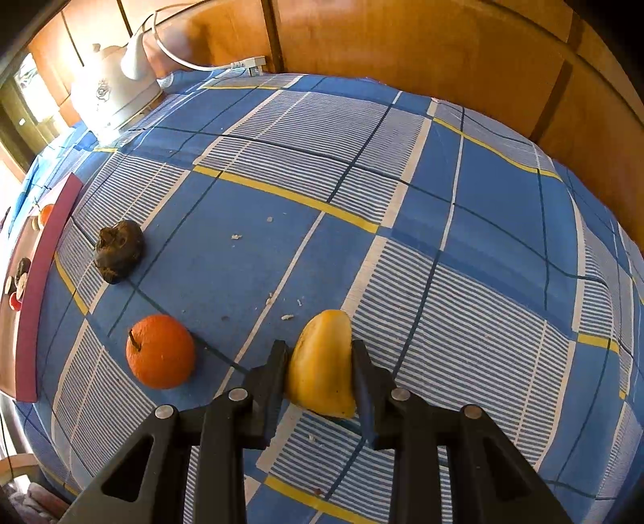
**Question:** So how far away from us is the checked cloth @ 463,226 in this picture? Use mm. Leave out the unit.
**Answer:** 143

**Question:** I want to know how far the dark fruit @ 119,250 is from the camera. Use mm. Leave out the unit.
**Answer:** 132

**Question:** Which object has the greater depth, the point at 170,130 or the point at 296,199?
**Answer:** point at 170,130

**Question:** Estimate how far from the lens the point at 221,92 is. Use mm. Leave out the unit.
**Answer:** 246

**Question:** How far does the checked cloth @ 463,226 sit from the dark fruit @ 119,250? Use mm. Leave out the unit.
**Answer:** 238

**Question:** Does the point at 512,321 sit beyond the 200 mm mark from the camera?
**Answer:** No.

